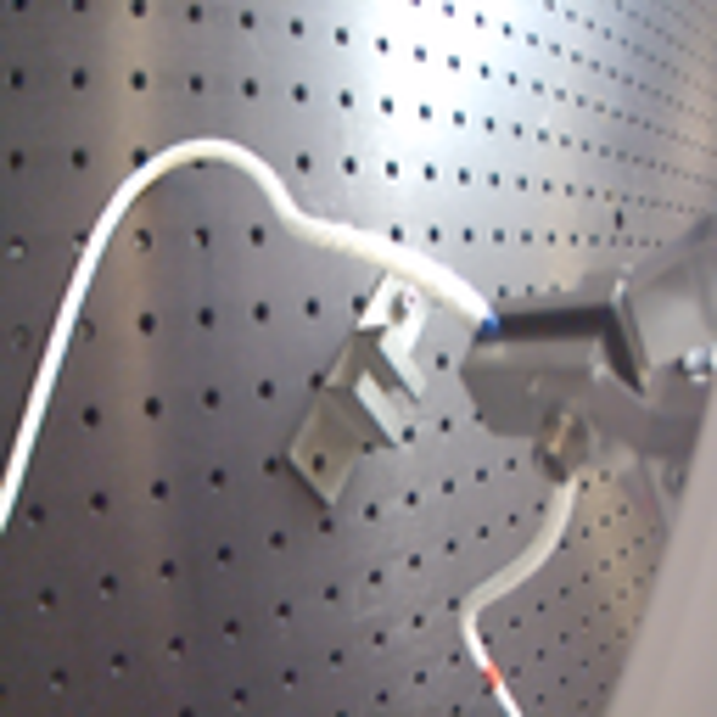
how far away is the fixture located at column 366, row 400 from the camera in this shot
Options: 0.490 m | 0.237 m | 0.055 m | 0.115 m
0.237 m
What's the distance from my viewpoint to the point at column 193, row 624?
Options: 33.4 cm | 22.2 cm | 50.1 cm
22.2 cm
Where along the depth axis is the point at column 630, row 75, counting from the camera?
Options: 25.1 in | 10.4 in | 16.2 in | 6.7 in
16.2 in
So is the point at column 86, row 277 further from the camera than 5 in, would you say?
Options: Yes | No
Yes
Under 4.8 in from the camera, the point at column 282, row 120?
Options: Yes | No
No
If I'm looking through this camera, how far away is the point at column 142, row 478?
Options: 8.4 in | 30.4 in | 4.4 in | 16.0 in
8.4 in
